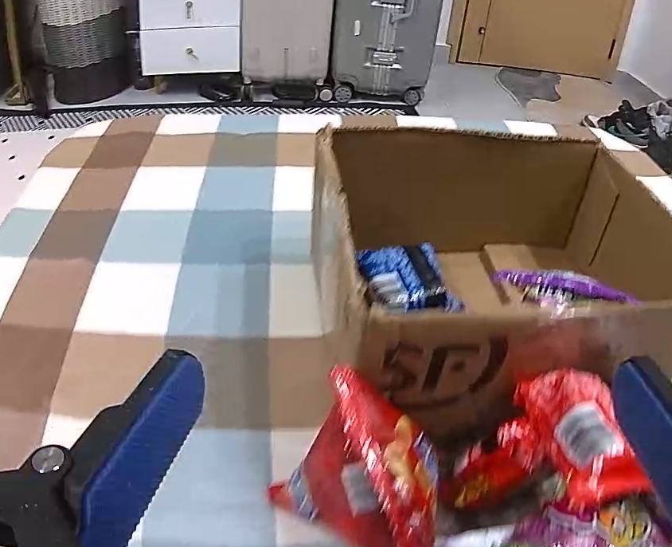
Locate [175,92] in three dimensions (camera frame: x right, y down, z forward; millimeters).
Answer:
(-588, -618, 1598)

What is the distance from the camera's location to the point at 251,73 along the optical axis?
1535 mm

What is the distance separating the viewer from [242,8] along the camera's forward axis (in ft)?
4.519

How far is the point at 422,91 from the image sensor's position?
1.592 meters

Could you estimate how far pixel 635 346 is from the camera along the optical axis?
0.198m

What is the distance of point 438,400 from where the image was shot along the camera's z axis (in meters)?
0.207

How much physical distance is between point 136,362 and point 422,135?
0.726 ft

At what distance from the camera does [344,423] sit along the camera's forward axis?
184 millimetres

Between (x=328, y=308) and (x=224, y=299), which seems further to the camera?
(x=224, y=299)

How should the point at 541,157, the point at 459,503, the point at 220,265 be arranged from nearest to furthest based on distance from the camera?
the point at 459,503 < the point at 541,157 < the point at 220,265

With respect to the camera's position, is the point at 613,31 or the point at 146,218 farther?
the point at 613,31

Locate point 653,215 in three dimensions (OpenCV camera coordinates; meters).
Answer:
(0.191, -0.031, 0.251)

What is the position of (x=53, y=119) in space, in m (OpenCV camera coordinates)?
(-1.013, -0.495, 1.457)

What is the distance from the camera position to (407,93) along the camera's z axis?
5.219 feet

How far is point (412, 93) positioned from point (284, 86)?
440 mm

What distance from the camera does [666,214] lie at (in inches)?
9.42

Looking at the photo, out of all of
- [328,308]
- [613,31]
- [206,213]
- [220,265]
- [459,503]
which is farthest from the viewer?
[613,31]

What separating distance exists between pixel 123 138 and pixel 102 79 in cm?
132.2

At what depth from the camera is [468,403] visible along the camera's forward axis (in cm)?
21.2

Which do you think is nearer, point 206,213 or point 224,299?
point 224,299

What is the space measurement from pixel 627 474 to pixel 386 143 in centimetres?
22.2

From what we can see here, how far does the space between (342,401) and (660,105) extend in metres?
2.005

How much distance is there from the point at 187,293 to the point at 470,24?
80.89 inches
